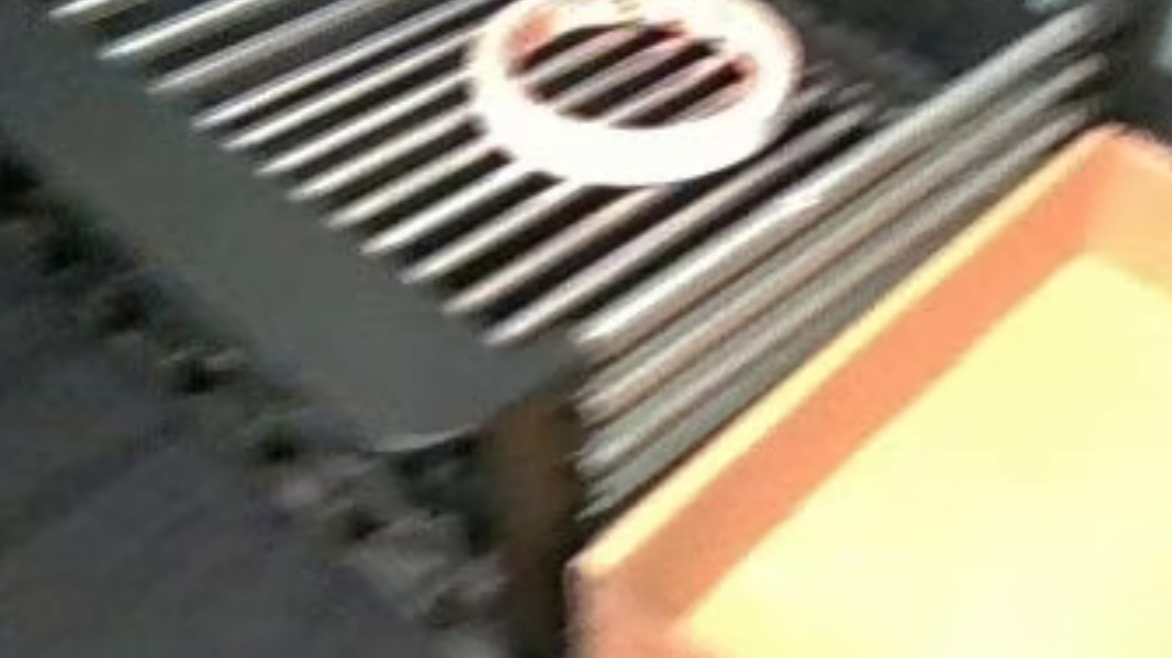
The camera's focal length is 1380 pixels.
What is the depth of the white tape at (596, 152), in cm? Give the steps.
Physical size ≈ 9.4 cm
Edge pixels: (470, 78), (795, 78)
Size in pixels = 795 − 470 = 325 px
Depth = focal length × physical size ÷ size in pixels = 1380 × 9.4 ÷ 325 = 39.9 cm
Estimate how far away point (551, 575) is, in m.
0.26
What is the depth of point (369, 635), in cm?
29.2
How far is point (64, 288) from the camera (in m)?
0.36
